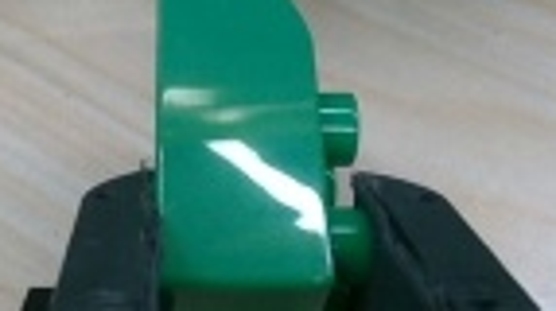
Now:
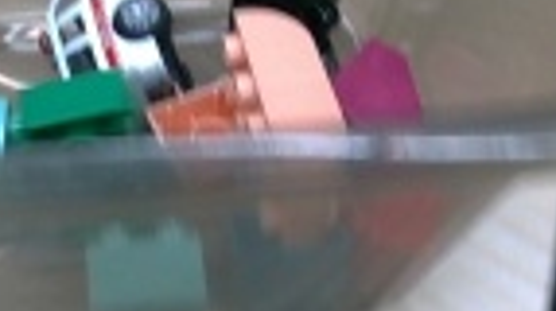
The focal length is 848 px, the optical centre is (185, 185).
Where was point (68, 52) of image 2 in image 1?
out of view
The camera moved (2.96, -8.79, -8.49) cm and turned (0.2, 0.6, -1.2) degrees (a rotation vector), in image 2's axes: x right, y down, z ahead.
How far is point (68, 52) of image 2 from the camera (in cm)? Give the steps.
Same point in image 1: out of view, so can't triangulate
Depth ≈ 26.5 cm
